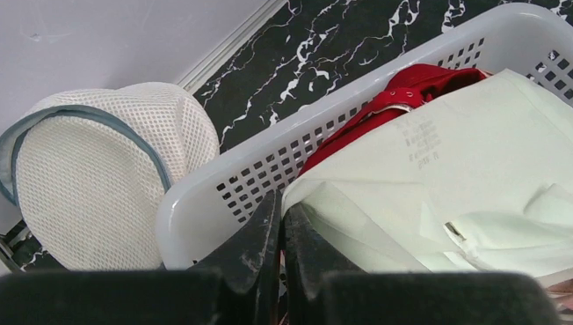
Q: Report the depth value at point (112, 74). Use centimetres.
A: 36.9 cm
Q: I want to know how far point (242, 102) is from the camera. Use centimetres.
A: 40.2 cm
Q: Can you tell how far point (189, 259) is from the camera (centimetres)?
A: 25.1 cm
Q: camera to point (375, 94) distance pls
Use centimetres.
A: 28.0 cm
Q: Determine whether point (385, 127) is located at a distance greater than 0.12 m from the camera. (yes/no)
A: yes
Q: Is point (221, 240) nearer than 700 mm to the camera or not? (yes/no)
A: yes
